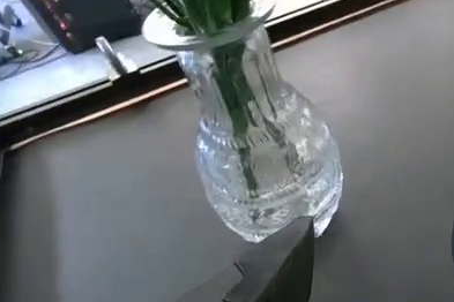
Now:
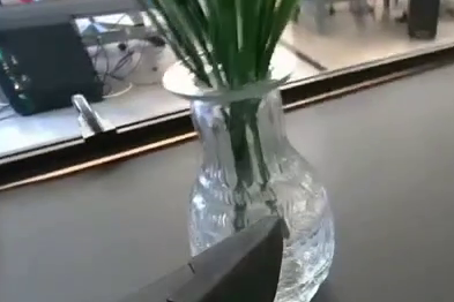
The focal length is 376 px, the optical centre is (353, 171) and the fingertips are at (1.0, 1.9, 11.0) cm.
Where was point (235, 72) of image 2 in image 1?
[210, 15]
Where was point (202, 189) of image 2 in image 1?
[205, 136]
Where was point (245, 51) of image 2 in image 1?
out of view
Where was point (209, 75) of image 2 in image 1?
[189, 20]
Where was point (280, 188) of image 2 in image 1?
[277, 129]
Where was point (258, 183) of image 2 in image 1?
[255, 127]
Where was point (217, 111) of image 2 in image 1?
[200, 58]
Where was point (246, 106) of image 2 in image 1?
[230, 50]
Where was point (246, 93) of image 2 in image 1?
[227, 37]
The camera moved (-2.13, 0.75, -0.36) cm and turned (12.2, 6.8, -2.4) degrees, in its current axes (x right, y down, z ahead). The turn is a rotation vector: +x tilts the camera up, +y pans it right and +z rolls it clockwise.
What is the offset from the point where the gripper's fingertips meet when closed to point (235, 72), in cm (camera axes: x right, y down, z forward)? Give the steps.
Match in image 1: (210, 15)
Lens distortion: small
Corrected for the turn = (210, 15) rotated by (-12.2, -6.8, 2.4) degrees = (173, 91)
Parallax in x = 173 - 235 = -62 px
Pixels from centre = 173 - 353 = -180 px
Depth = (focal length * move right - pixels from centre * move ahead) / parallax = (376 * (-2.13) - (-180) * (-0.36)) / (-62) = (-800.88 - 64.8) / (-62) = -865.68 / (-62) = 14.0 cm
Right of the camera = (x - centre x) * depth / focal length = (235 - 353) * 14.0 / 376 = -4.4 cm
Down from the camera = (y - centre y) * depth / focal length = (72 - 171) * 14.0 / 376 = -3.7 cm
Offset = (right, down, depth) - fingertips = (-4.4, -3.7, 14.0) - (1.0, 1.9, 11.0) = (-5.4, -5.6, 3.0) cm
Between the fingers? no
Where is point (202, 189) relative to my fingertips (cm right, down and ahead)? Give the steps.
Match in image 1: (205, 136)
Lens distortion: small
Corrected for the turn = (205, 136) rotated by (-12.2, -6.8, 2.4) degrees = (150, 209)
Parallax in x = 150 - 202 = -52 px
Pixels from centre = 150 - 353 = -203 px
Depth = (focal length * move right - pixels from centre * move ahead) / parallax = (376 * (-2.13) - (-203) * (-0.36)) / (-52) = (-800.88 - 73.08) / (-52) = -873.96 / (-52) = 16.8 cm
Right of the camera = (x - centre x) * depth / focal length = (202 - 353) * 16.8 / 376 = -6.7 cm
Down from the camera = (y - centre y) * depth / focal length = (189 - 171) * 16.8 / 376 = 0.8 cm
Offset = (right, down, depth) - fingertips = (-6.7, 0.8, 16.8) - (1.0, 1.9, 11.0) = (-7.7, -1.1, 5.8) cm
Between the fingers? no
